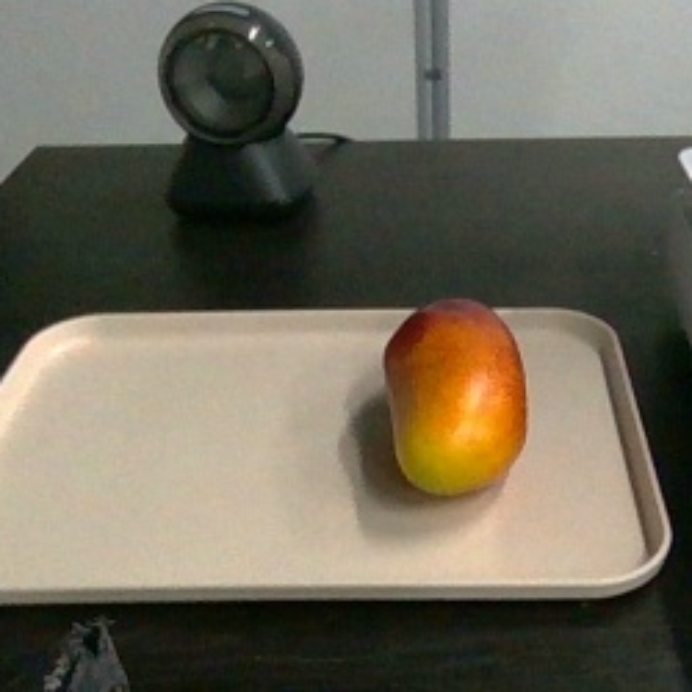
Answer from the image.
Hey, how wide's the dark red mango at (458, 394), in cm? Format: JSON -> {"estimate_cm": 5.8}
Please tell me the depth of the dark red mango at (458, 394) as seen from the camera. Answer in cm. Format: JSON -> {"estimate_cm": 44.7}
Determine the distance from the beige tray at (161, 466) to the round black barcode scanner at (239, 112). Answer in cm. Format: JSON -> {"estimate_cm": 30.8}
Where along the depth axis is the beige tray at (161, 466), counting from the camera, in cm? Format: JSON -> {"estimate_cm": 49.0}
